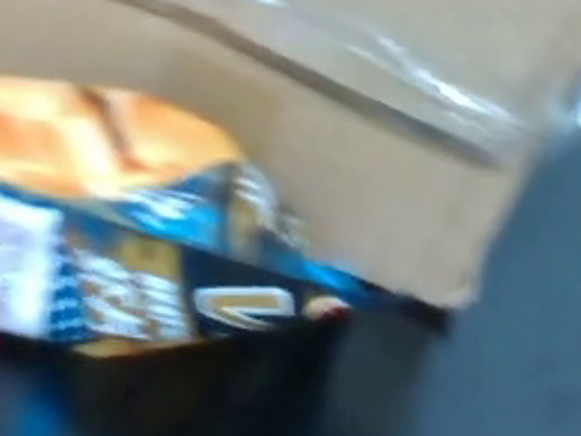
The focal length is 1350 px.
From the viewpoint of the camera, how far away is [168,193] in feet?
1.568

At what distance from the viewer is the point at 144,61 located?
1.803 ft

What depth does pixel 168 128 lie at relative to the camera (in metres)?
0.510

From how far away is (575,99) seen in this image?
0.520 meters

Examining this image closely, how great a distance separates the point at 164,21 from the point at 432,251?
14.7cm

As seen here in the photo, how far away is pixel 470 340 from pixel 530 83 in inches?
5.44

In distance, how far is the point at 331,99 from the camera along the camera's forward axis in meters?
0.533

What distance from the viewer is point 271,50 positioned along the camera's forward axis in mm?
519

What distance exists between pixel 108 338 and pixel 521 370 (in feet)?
0.609

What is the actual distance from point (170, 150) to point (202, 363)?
9.0 centimetres

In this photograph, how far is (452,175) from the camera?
1.772 ft

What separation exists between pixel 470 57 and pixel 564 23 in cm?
3.7

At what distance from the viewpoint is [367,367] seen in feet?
1.835

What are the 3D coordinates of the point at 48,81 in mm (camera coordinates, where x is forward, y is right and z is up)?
(524, -93, 53)

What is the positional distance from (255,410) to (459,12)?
170mm

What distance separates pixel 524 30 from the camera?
48.7 centimetres

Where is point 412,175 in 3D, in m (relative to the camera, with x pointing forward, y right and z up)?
(0.546, 0.049, 0.017)

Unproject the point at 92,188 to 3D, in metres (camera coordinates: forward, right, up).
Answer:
(0.473, -0.068, 0.010)
